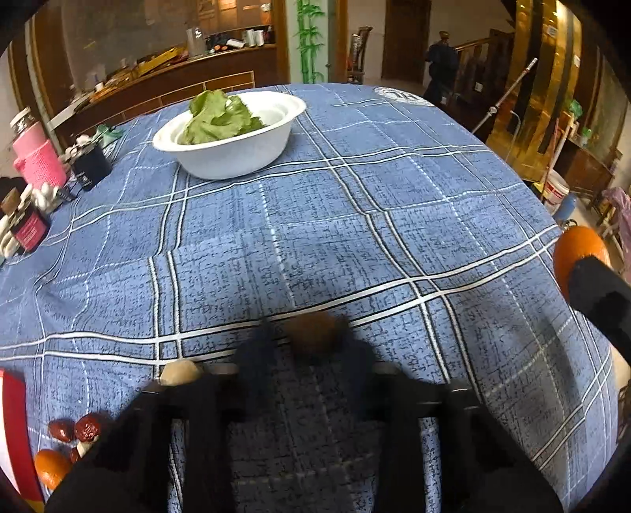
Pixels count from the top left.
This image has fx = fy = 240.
What depth does the camera see the spot at (295,408) at (centimeters)?
Answer:
10.1
The spot at (451,115) vs the spot at (332,125): is the first one nearer the camera? (Y/N)
Answer:
N
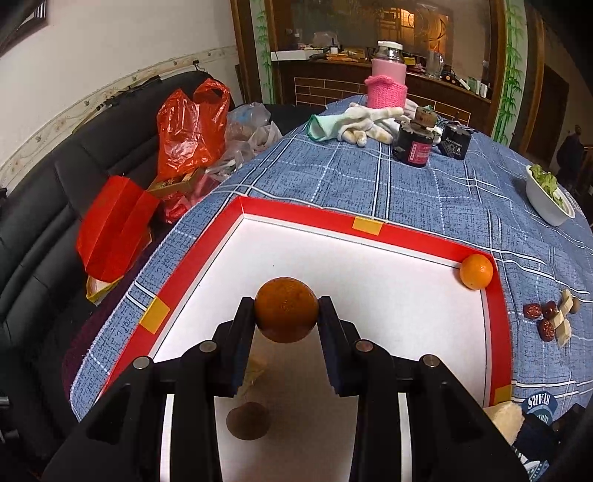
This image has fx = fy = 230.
What depth does the camera see the spot at (221,207) at (centimeters)?
Answer:
23.8
The spot at (301,114) vs the spot at (231,62): is the first one nearer the camera? (Y/N)
Answer:
Y
